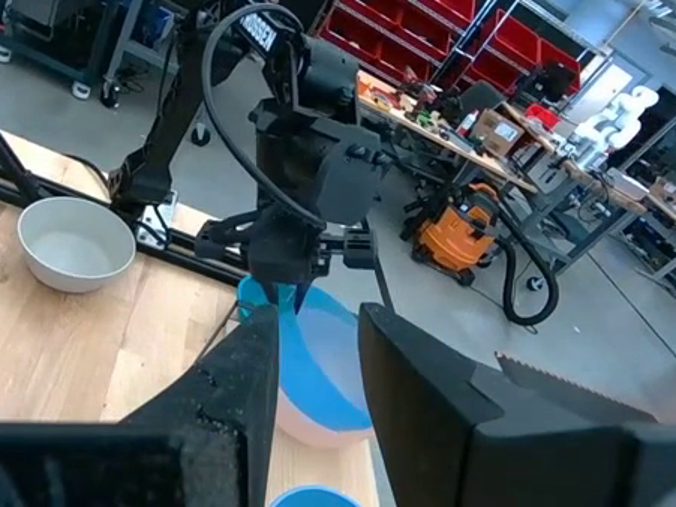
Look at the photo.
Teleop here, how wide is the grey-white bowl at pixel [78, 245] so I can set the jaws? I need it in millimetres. 165 millimeters
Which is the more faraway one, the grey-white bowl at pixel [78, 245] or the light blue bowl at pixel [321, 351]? the grey-white bowl
